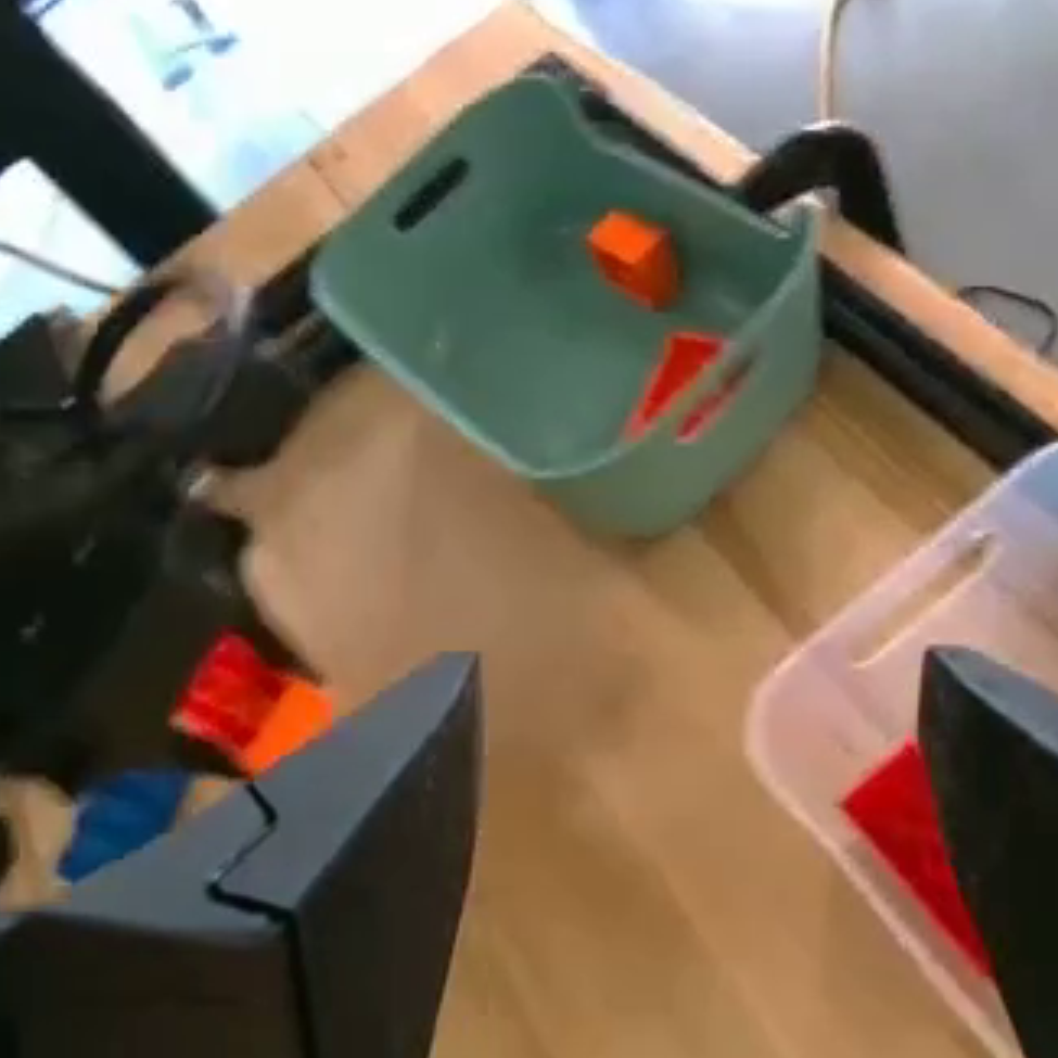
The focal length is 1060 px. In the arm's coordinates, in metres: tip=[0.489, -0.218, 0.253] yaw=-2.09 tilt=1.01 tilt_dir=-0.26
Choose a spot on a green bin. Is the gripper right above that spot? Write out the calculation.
Green bin: at (457, 281)
Spot straight below the gripper: (967, 1037)
Error right in the image: about -0.171 m
Error up in the image: about 0.325 m
Image right, in the arm's axes = (cos(yaw), sin(yaw)) = (cos(-2.09), sin(-2.09)) = (-0.496, -0.868)
Image up, in the arm's axes = (-sin(yaw), cos(yaw)) = (0.868, -0.496)
Move = error right * image right + error up * image up = -0.171 * (-0.496, -0.868) + 0.325 * (0.868, -0.496) = (0.367, -0.013) m
New position = tip + move = (0.489, -0.218) + (0.367, -0.013) = (0.856, -0.231) m
Distance to move = sqrt(0.367^2 + (-0.013)^2) = 0.367 m
Lined up (within 0.02 m)? 0.367 >= 0.02, so no
